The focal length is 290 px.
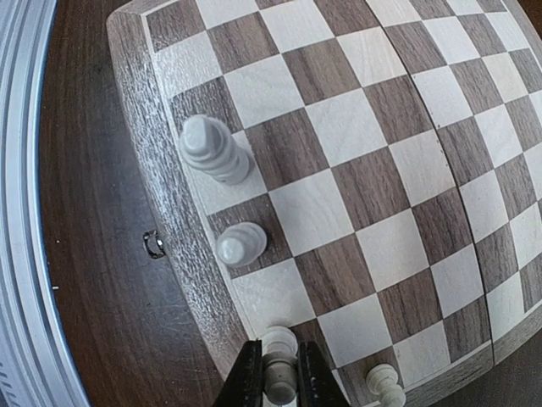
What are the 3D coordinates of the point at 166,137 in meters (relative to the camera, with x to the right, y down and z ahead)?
(-0.052, -0.030, 0.128)

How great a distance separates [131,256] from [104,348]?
0.071 metres

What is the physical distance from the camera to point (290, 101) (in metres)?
0.127

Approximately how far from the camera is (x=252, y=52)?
12.8 centimetres

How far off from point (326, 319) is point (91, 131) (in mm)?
174

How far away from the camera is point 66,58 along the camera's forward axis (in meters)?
0.157

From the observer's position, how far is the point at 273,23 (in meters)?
0.128

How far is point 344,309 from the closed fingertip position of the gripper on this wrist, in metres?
0.043

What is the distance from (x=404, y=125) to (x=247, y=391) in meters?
0.126

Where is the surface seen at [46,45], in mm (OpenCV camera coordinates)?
(-188, -128, 159)

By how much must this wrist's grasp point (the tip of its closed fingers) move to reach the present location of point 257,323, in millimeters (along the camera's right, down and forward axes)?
(-10, 1, 32)

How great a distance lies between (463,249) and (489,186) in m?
0.037

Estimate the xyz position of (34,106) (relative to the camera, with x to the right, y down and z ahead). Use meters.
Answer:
(-0.183, -0.072, 0.156)

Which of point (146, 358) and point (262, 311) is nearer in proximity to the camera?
point (262, 311)

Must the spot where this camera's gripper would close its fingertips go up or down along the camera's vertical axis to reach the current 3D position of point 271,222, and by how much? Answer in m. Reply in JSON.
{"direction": "up", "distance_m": 0.045}

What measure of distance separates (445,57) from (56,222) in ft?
0.846

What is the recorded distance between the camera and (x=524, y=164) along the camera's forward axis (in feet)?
0.402

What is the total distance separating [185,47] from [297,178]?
9.0 cm

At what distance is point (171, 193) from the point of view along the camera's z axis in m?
0.127

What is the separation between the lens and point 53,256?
0.498 feet

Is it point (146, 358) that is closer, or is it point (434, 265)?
point (434, 265)

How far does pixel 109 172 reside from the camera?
15.3cm

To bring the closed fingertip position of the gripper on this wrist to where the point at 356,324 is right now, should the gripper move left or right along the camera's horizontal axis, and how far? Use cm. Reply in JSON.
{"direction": "right", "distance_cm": 3.6}

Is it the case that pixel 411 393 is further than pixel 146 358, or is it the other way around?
pixel 146 358

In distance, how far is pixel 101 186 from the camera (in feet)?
0.500
